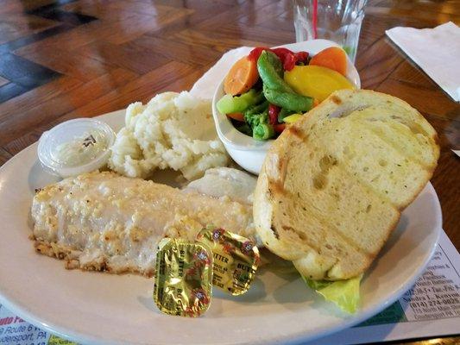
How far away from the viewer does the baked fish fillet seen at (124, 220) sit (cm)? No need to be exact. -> I'd say 42 centimetres.
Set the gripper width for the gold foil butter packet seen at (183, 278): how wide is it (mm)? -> Just about 34 millimetres.
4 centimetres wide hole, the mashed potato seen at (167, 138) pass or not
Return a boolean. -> False
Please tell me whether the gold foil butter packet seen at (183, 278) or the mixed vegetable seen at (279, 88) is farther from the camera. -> I think the mixed vegetable.
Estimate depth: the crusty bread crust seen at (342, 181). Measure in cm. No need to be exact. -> 40 centimetres, roughly.
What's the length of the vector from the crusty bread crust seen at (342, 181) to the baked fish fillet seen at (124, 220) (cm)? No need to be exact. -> I'd say 15 centimetres.
